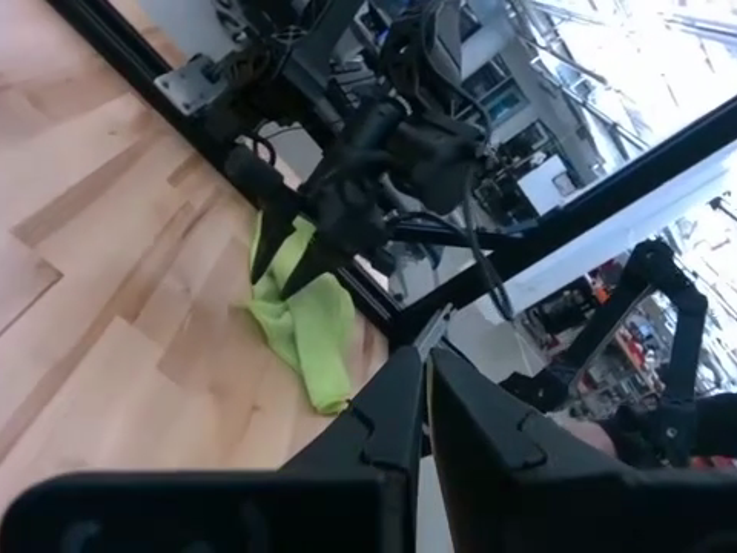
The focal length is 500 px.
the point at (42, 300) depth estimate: 323 mm
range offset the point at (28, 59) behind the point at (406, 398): 361 mm
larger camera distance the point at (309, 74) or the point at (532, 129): The point at (532, 129)
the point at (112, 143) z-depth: 466 mm
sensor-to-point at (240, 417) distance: 406 mm
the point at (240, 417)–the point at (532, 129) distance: 4921 mm
